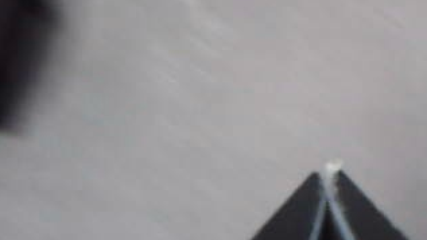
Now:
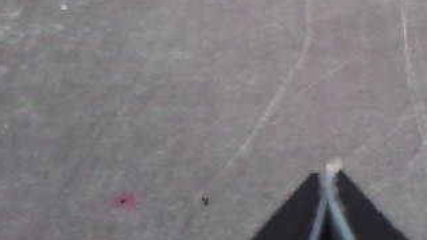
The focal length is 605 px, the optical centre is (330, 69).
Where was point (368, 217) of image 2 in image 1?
on the gripper
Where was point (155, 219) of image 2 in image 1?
out of view
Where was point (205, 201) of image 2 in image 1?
out of view
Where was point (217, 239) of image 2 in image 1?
out of view
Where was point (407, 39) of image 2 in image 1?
out of view
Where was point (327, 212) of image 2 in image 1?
on the gripper
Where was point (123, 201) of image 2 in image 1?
out of view
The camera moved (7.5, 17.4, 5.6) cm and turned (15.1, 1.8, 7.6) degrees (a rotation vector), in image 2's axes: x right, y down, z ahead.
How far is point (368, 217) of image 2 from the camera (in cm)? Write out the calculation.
Match in image 1: it moves with the camera, so can't triangulate
Depth by eye ≈ 10.6 cm
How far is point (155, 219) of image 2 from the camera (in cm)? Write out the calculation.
Match in image 1: out of view, so can't triangulate
Depth by eye ≈ 27.8 cm
